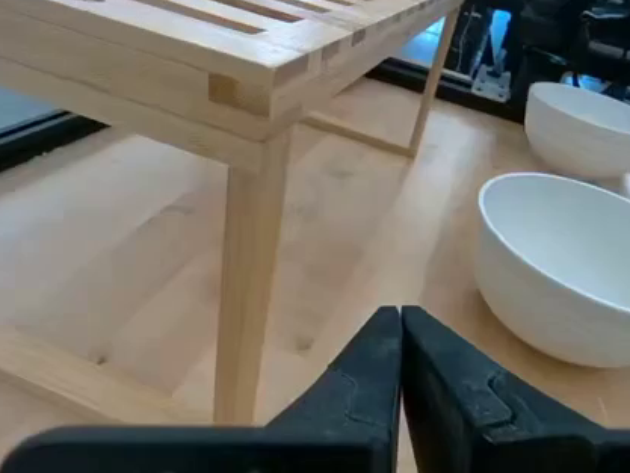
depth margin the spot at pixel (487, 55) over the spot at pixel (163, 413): 498mm
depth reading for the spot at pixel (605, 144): 468mm
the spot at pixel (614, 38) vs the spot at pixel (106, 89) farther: the spot at pixel (614, 38)
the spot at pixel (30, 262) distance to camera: 287mm
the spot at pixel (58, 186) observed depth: 355mm
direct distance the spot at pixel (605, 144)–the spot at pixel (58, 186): 485mm
